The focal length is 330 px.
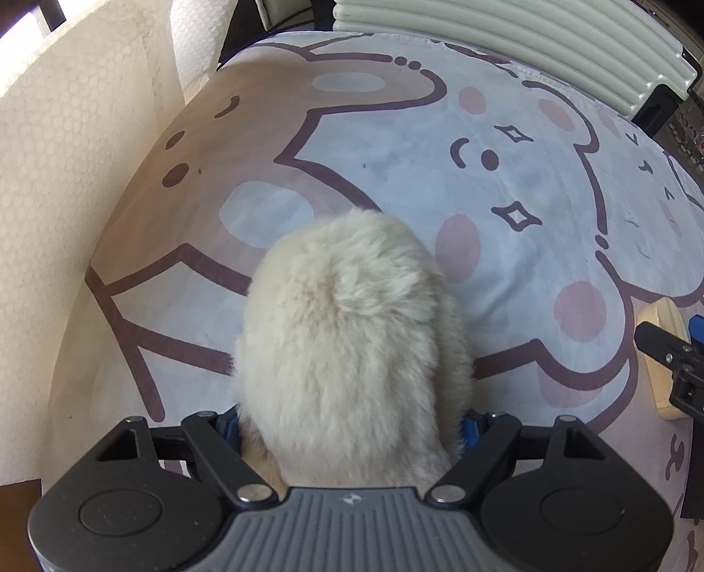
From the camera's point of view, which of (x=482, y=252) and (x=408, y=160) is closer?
(x=482, y=252)

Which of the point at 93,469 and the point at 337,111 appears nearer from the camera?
the point at 93,469

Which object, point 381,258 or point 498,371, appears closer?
point 381,258

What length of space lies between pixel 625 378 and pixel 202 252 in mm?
291

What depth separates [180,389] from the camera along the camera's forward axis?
161mm

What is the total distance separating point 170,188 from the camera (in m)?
0.204

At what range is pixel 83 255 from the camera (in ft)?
0.607

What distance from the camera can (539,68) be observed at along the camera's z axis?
26.2cm

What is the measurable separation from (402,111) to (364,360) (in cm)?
22.9

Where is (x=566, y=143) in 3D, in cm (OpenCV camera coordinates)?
(20.7, -17.2, 23.0)

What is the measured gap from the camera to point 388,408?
0.092 m

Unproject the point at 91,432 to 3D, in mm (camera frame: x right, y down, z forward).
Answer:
(-165, 70, 151)

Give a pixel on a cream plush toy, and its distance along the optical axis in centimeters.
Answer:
(352, 335), 9.6 centimeters

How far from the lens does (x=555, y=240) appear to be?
0.191 m

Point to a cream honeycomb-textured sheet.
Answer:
(66, 176)

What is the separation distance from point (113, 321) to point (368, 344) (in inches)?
7.03

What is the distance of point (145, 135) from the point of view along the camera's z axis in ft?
0.683

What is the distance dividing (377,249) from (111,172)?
225 mm

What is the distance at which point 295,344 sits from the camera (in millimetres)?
98
